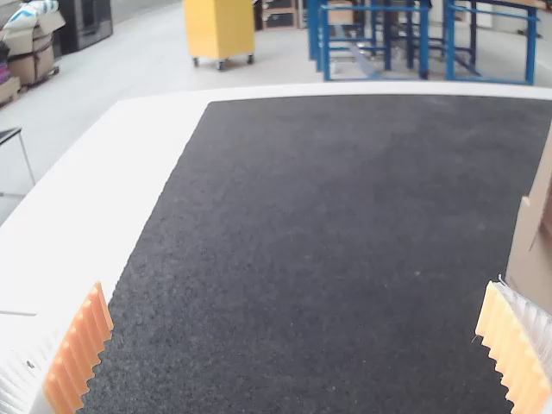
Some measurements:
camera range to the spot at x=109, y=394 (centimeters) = 31.1
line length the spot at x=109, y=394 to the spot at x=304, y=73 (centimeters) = 372.3
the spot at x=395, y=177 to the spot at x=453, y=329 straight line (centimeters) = 28.4
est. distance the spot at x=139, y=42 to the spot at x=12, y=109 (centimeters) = 263.3
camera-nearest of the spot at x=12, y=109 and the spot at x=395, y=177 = spot at x=395, y=177
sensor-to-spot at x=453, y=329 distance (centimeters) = 36.2
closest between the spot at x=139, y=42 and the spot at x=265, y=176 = spot at x=265, y=176
